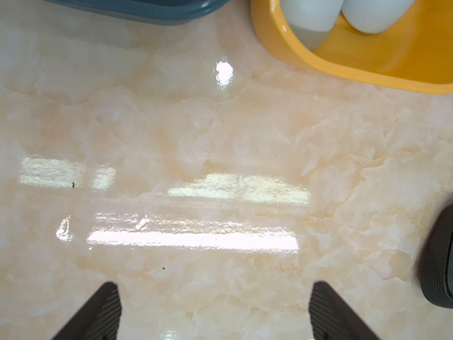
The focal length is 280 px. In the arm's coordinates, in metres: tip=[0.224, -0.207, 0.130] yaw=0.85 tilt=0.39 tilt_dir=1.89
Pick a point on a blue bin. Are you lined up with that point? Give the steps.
Blue bin: pixel (150, 8)
Spot straight below the gripper: (186, 190)
Error right in the picture ≈ -0.020 m
Error up in the picture ≈ 0.105 m
Picture right, in the arm's axes = (cos(yaw), sin(yaw)) = (cos(0.85), sin(0.85)) = (0.660, 0.751)
Picture up, in the arm's axes = (-sin(yaw), cos(yaw)) = (-0.751, 0.660)
Move = error right × picture right + error up × picture up = -0.020 × (0.660, 0.751) + 0.105 × (-0.751, 0.660) = (-0.092, 0.054) m
Goal = tip + move = (0.224, -0.207) + (-0.092, 0.054) = (0.132, -0.153) m
Distance to move = √((-0.092)² + 0.054²) = 0.107 m
Lined up (within 0.02 m)? 0.107 ≥ 0.02, so no
